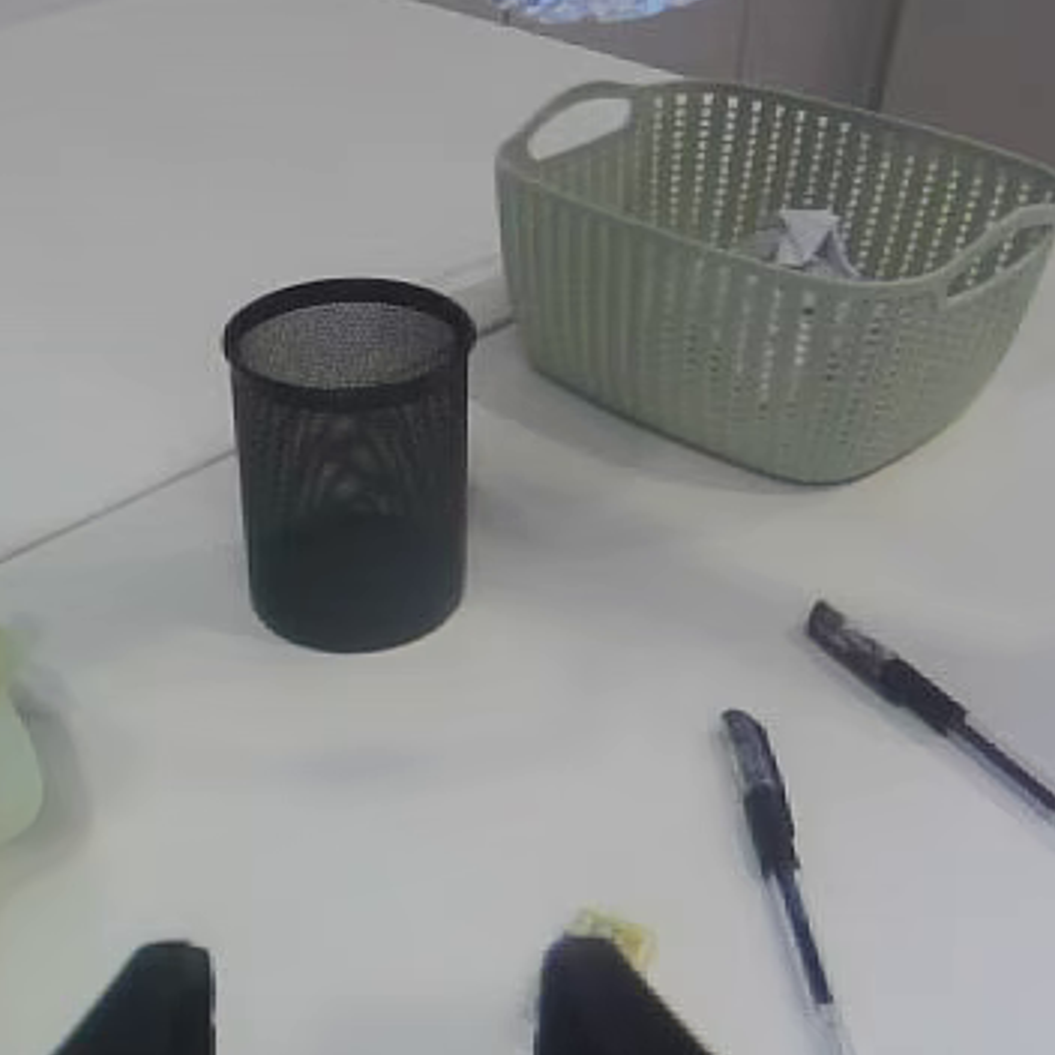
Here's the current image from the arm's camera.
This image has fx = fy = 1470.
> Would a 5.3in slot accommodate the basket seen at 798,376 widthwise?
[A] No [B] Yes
[A] No
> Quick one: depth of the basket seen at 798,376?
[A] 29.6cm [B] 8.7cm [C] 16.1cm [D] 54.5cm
[D] 54.5cm
